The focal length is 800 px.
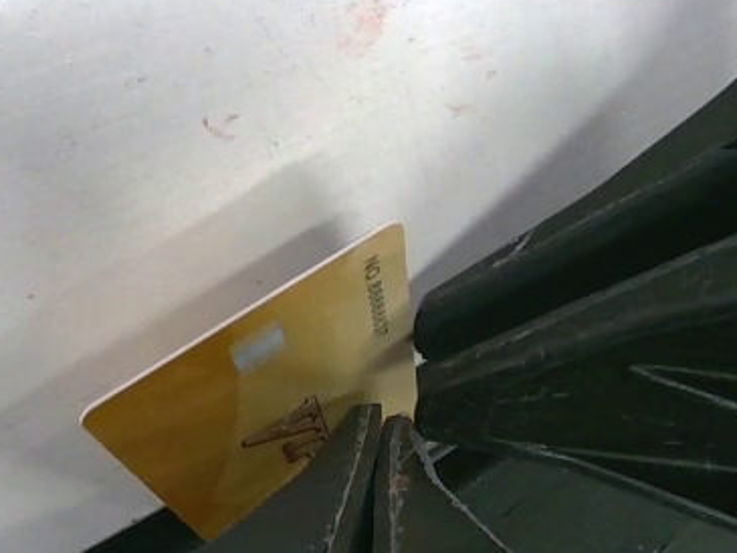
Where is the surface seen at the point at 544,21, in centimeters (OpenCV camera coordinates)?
(3.5, -5.1, 16.0)

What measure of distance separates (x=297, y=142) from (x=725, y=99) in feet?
0.235

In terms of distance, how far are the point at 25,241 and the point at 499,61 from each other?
92 mm

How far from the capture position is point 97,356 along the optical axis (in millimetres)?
128

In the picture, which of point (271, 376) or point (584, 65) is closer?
point (271, 376)

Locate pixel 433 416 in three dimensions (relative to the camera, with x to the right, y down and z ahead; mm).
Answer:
(11, 23, 131)

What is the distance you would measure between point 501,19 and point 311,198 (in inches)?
2.04

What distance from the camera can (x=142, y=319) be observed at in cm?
13.0

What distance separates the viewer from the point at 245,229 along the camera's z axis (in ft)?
0.447

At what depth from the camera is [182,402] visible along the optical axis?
0.415ft

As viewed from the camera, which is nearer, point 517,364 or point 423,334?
point 517,364

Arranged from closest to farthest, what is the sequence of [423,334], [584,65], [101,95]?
[101,95] < [423,334] < [584,65]

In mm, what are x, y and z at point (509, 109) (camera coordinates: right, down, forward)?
(28, -33, 161)

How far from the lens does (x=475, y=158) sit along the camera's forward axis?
159 mm

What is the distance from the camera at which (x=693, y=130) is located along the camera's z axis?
0.131 metres

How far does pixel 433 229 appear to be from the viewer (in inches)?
6.19

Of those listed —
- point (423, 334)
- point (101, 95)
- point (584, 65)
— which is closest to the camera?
point (101, 95)

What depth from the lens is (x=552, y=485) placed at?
193mm

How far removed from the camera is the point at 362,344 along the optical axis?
14.2cm

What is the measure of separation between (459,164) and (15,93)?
0.079m

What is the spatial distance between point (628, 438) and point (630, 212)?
38 millimetres

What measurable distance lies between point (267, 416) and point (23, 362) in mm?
40

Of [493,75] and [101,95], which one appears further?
[493,75]
